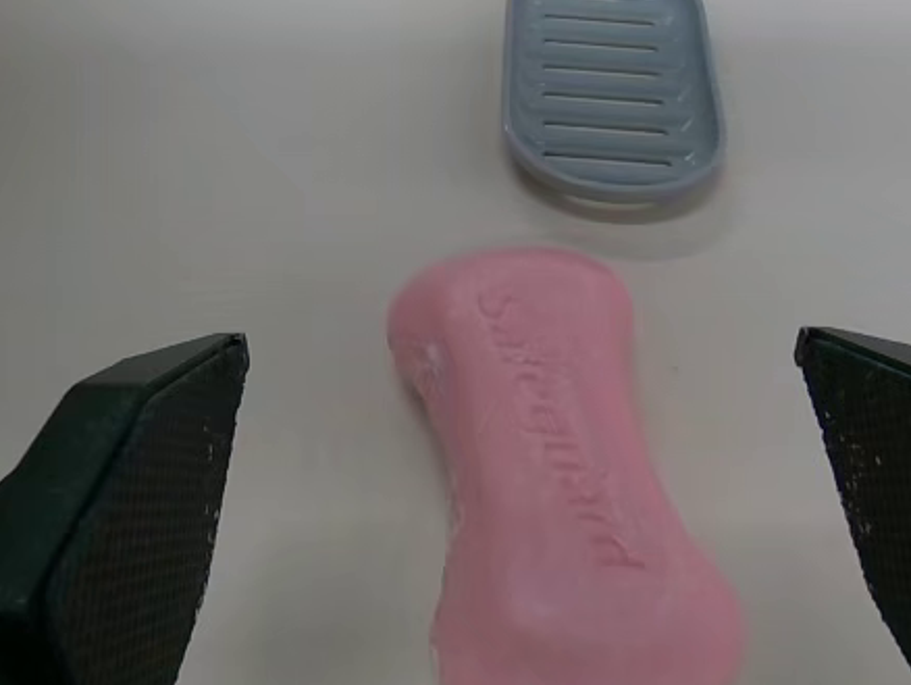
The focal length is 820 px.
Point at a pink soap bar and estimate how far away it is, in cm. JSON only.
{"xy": [591, 631], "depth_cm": 11.7}
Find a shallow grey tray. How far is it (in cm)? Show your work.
Location: (614, 117)
Opposite edges: (504, 78), (714, 78)
Apparent span = 714 - 504 = 210 px
Physical span ≈ 5.5 cm
Distance = focal length * physical span / apparent span = 820 * 5.5 / 210 = 21.5 cm
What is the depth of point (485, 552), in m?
0.125
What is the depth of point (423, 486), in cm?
15.6
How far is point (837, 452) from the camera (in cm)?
9.5
